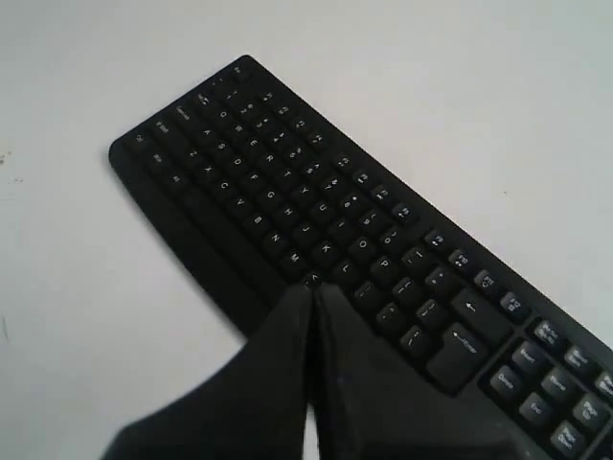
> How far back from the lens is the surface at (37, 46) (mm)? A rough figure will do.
437 mm, roughly.
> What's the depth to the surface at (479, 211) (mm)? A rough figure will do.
It's 336 mm away.
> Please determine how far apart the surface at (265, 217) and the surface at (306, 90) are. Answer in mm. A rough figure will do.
roughly 137 mm
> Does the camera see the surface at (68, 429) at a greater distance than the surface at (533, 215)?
Nope
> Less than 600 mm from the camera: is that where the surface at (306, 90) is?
Yep
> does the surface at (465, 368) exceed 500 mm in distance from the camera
Nope
